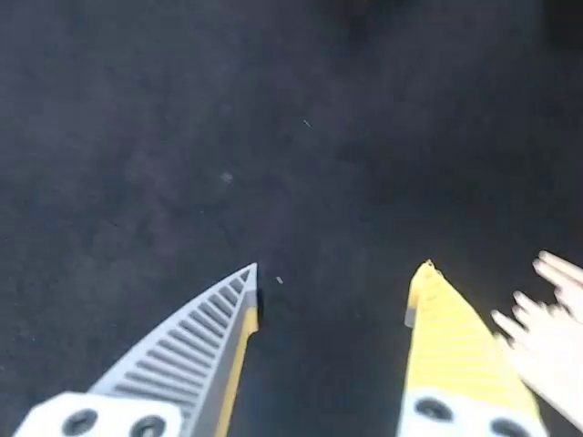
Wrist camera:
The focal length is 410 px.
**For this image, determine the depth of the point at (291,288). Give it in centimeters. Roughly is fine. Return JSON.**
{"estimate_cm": 21}

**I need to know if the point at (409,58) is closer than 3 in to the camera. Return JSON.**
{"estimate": false}

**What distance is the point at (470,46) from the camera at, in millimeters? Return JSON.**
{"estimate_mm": 177}

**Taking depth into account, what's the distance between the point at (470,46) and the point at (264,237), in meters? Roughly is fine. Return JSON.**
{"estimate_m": 0.12}

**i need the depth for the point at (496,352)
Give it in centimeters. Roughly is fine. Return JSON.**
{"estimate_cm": 9}

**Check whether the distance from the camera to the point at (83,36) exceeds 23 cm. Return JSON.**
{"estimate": false}

